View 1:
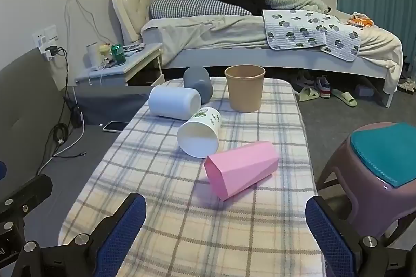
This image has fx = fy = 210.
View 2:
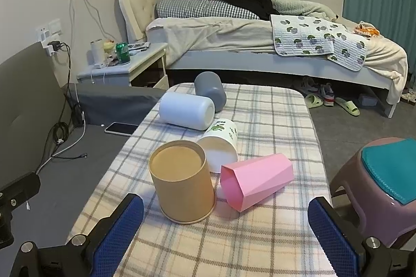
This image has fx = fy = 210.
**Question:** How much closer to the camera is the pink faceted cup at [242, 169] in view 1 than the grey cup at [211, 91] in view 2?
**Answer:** 0.187 metres

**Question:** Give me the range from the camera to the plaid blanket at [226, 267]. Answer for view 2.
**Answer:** 0.223 metres

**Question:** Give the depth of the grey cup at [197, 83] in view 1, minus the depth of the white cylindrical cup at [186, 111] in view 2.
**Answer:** 0.067 metres

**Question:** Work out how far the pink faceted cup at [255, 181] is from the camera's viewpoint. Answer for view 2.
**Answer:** 0.264 metres

